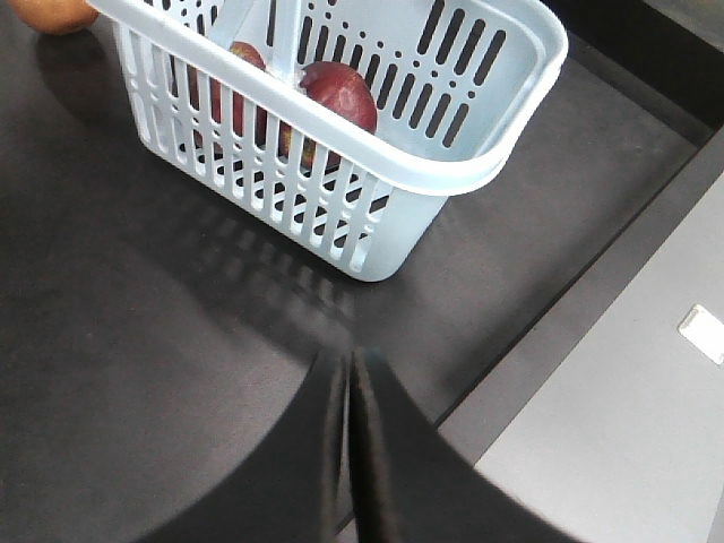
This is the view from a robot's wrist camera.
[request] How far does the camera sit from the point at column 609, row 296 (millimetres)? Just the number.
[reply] 348
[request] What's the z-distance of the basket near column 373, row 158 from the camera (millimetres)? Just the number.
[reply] 267
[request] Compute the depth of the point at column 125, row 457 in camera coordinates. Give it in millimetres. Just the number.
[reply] 304
